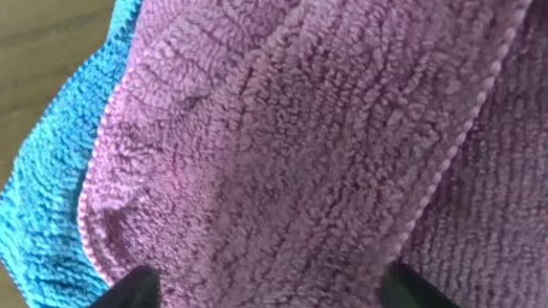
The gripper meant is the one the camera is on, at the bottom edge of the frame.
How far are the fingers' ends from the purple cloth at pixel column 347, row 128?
1.6 in
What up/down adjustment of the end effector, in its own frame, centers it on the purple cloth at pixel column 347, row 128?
up by 1.4 in
